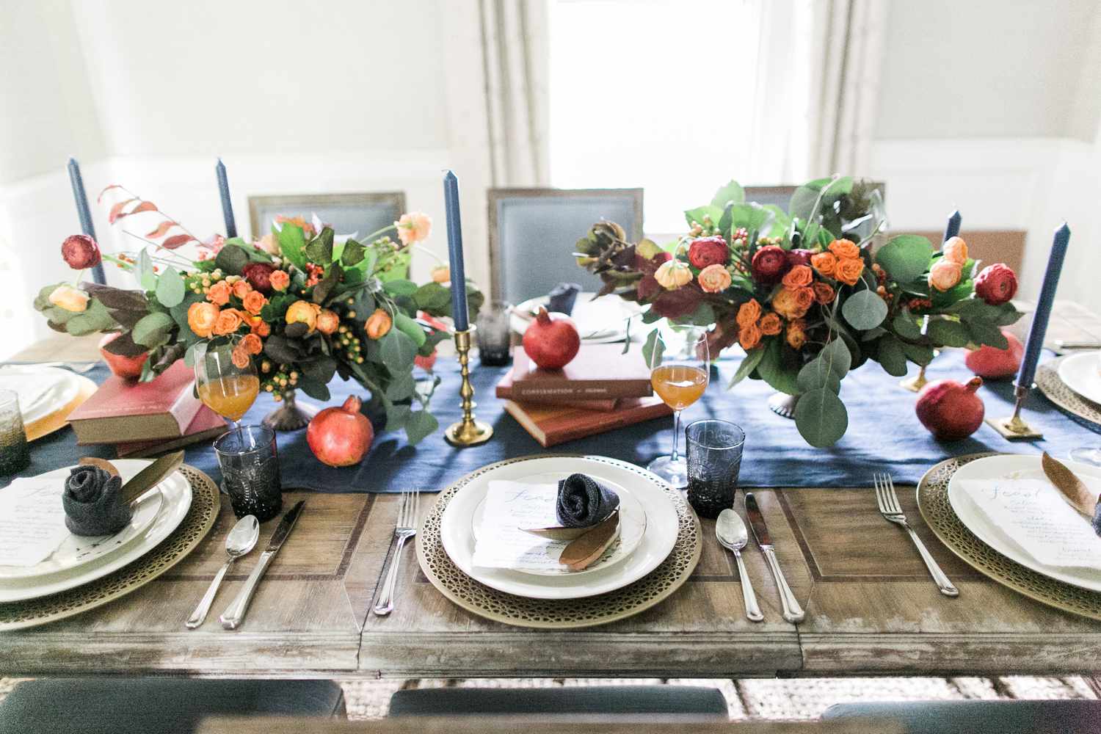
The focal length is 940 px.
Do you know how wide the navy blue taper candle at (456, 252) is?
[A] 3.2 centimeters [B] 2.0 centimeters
B

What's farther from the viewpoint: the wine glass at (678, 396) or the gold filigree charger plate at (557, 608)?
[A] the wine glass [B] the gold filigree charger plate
A

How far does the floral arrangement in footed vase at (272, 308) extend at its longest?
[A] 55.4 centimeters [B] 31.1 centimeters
A

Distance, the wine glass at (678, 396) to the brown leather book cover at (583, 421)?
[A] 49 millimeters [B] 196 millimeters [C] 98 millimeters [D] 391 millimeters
B

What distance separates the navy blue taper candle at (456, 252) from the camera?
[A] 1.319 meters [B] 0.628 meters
A

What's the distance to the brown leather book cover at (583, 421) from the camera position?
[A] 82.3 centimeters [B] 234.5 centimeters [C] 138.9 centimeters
C

